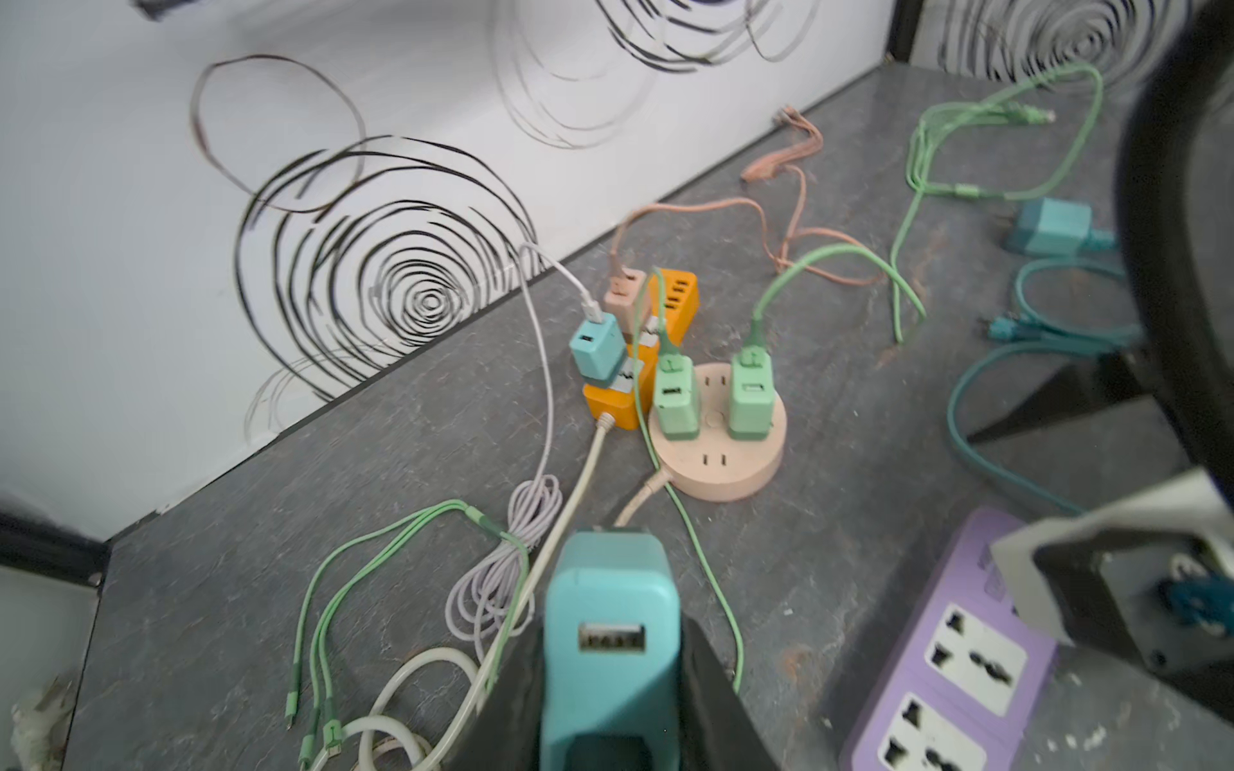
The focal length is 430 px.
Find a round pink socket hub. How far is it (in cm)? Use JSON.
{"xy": [717, 460], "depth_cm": 30.5}
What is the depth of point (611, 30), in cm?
46.0
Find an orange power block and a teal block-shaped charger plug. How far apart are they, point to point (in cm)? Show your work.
Orange power block: pixel (682, 304), depth ≈ 40.0 cm
Teal block-shaped charger plug: pixel (611, 641), depth ≈ 8.1 cm
Difference across the image ≈ 13.6 cm
Depth difference = 40.0 - 8.1 = 31.9 cm
Distance = √(difference across the image² + depth difference²) = √(13.6² + 31.9²) = 34.7 cm
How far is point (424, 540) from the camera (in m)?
0.36
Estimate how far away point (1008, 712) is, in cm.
19.9
